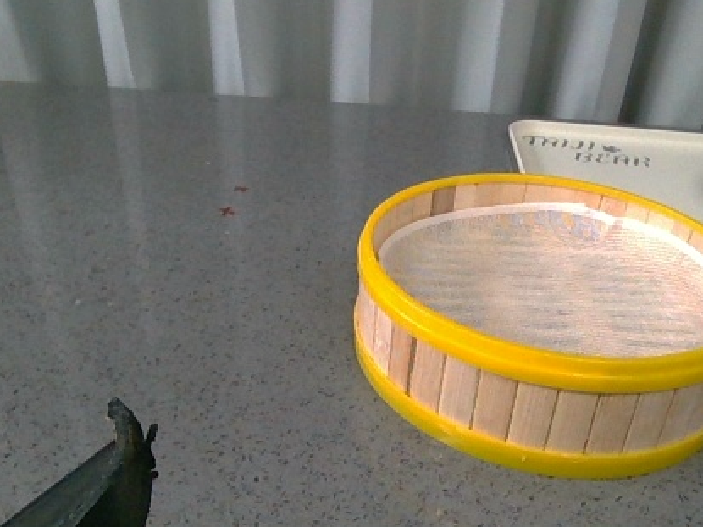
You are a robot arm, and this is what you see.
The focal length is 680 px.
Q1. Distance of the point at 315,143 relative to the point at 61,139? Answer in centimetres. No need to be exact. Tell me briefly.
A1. The real-world distance between the point at 61,139 and the point at 315,143 is approximately 26 centimetres.

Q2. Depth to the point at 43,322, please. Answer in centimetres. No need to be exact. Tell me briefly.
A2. Relative to the camera, the point at 43,322 sits at a depth of 41 centimetres.

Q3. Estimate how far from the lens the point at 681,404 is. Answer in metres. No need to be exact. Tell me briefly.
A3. Relative to the camera, the point at 681,404 sits at a depth of 0.30 metres.

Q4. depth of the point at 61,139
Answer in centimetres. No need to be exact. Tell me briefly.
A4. Measured from the camera, the point at 61,139 is 70 centimetres away.

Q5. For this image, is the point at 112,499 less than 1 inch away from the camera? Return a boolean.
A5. false

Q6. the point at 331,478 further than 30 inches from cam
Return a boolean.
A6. false

